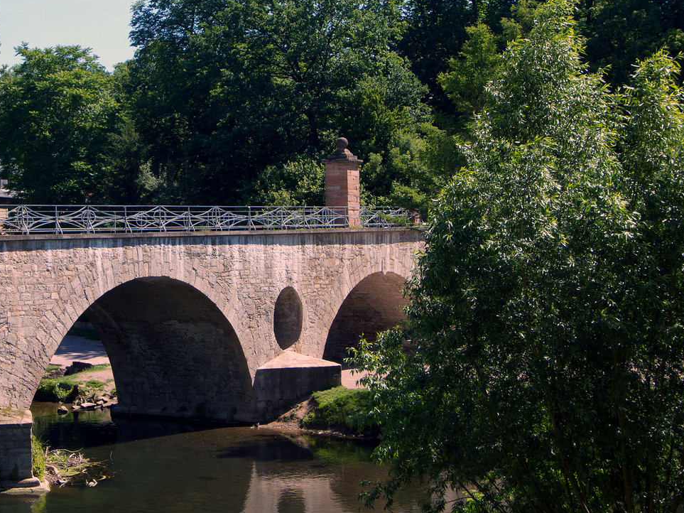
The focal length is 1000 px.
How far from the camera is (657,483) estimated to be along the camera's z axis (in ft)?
36.7

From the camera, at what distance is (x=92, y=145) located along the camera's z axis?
39495 mm

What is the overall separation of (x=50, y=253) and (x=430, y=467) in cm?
1107

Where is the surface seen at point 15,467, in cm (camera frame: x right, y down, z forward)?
(-611, 396, 1822)

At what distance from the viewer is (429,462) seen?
1158 cm

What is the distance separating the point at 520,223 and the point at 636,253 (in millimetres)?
1198

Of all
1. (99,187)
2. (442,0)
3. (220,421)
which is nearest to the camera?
(220,421)

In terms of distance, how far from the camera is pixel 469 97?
1437 inches

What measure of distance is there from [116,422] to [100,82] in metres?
19.6

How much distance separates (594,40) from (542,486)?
3122cm

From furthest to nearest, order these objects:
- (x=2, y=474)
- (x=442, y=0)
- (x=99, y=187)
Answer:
(x=442, y=0) → (x=99, y=187) → (x=2, y=474)

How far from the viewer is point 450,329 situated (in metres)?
11.5

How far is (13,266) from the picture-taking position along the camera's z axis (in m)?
19.1

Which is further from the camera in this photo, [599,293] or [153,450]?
[153,450]

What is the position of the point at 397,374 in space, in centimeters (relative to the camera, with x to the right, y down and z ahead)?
(66, 144, 1225)

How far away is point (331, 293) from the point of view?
91.5 ft

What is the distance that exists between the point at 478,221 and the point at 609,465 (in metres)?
2.99

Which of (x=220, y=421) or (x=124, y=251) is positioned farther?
(x=220, y=421)

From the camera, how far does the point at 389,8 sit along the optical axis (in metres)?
43.7

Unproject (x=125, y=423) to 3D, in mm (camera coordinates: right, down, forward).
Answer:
(-5890, 4556, 26719)

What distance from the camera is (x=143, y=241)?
72.3 feet

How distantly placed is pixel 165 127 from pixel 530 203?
29.6 meters

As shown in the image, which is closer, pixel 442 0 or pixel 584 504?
pixel 584 504
